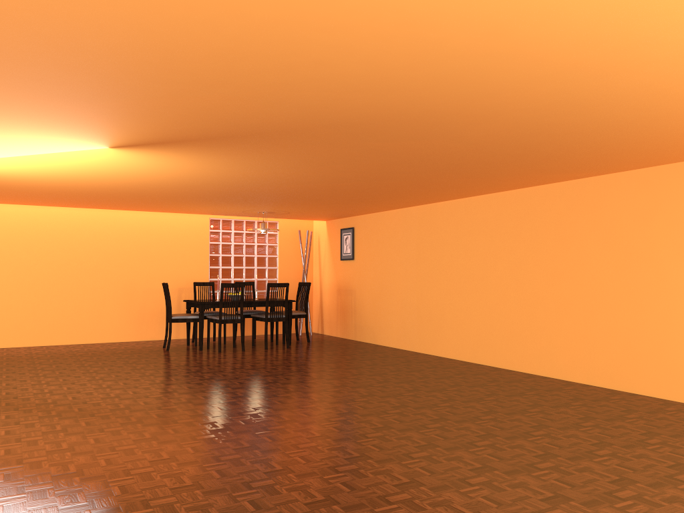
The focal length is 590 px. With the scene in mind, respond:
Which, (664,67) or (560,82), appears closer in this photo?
(664,67)

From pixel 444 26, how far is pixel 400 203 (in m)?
4.80

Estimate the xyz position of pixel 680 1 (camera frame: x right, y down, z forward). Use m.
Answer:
(1.01, -0.76, 1.76)

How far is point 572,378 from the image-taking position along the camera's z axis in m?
5.02

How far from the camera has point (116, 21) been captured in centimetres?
191

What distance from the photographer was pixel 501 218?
5.77 metres

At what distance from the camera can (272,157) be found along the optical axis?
4110 millimetres

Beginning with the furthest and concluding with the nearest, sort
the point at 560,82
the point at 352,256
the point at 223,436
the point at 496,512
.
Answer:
the point at 352,256, the point at 223,436, the point at 560,82, the point at 496,512

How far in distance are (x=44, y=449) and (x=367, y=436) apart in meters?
1.69

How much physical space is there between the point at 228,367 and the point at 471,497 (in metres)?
3.71

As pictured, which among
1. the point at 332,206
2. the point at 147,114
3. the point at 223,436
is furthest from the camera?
the point at 332,206

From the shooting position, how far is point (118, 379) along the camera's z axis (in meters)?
5.06

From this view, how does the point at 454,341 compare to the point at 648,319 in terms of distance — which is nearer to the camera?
the point at 648,319

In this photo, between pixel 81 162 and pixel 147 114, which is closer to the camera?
pixel 147 114

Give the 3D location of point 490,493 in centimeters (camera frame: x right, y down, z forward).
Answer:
(61, 98, 244)

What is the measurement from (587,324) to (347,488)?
3.16 metres

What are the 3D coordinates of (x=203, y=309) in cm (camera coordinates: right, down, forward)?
(-164, 63, 700)

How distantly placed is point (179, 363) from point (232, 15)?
4.73 metres

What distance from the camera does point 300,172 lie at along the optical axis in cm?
473

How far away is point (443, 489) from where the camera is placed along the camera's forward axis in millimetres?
2488

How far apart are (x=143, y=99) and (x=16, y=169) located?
8.13 ft

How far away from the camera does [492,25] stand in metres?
1.93

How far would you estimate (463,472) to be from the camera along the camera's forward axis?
2701 mm
